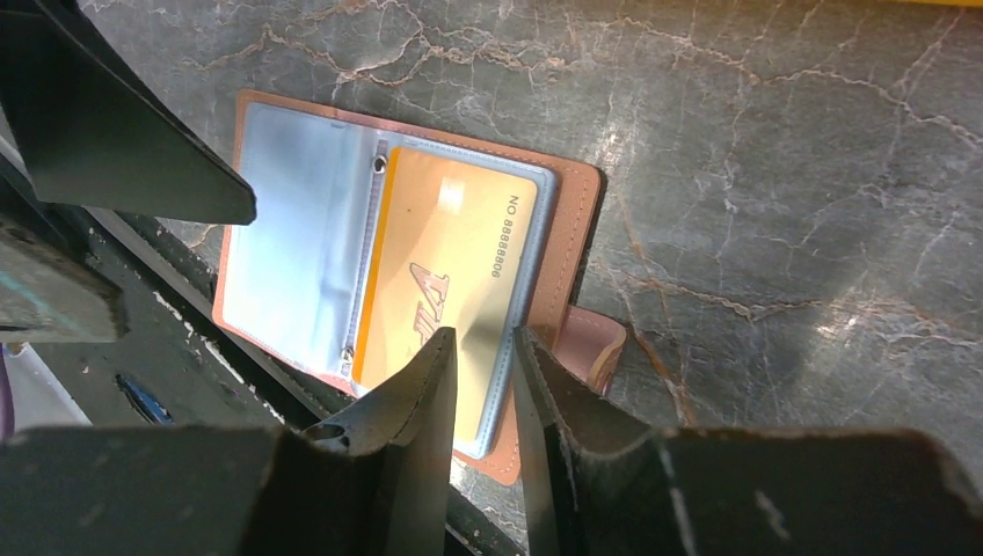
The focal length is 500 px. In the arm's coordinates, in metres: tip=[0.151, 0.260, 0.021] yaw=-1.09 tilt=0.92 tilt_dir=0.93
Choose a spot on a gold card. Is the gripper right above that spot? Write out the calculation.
Gold card: pixel (456, 209)
Where the gripper would land: (494, 333)
Gap right in the image ~ -0.013 m
Gap up in the image ~ 0.038 m
Image right, in the arm's axes = (cos(yaw), sin(yaw)) = (cos(-1.09), sin(-1.09)) = (0.462, -0.887)
Image up, in the arm's axes = (-sin(yaw), cos(yaw)) = (0.887, 0.462)
Move = gap right * image right + gap up * image up = -0.013 * (0.462, -0.887) + 0.038 * (0.887, 0.462) = (0.028, 0.029) m
Target = tip + move = (0.151, 0.260) + (0.028, 0.029) = (0.179, 0.289) m
Length of the move = sqrt(0.028**2 + 0.029**2) = 0.040 m
Lined up (within 0.02 m)? 0.040 >= 0.02, so no
